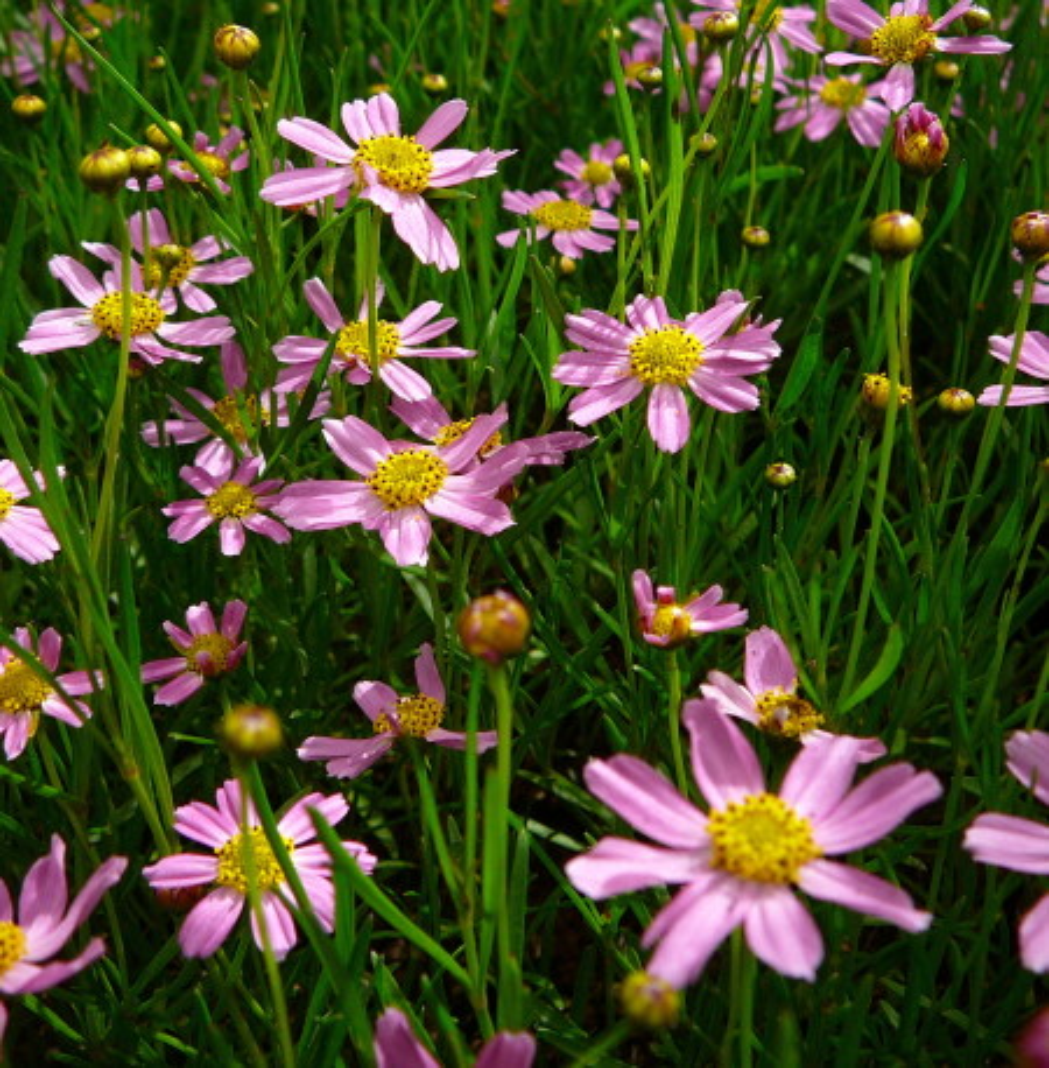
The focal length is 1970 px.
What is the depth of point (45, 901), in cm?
14.5
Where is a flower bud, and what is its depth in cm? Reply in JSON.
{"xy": [495, 626], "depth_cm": 12.7}
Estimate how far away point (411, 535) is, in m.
0.171
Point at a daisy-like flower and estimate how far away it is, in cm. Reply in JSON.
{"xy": [749, 845], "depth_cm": 13.3}
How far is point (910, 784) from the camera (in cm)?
13.0
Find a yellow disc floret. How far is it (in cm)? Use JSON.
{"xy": [761, 840], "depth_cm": 13.3}
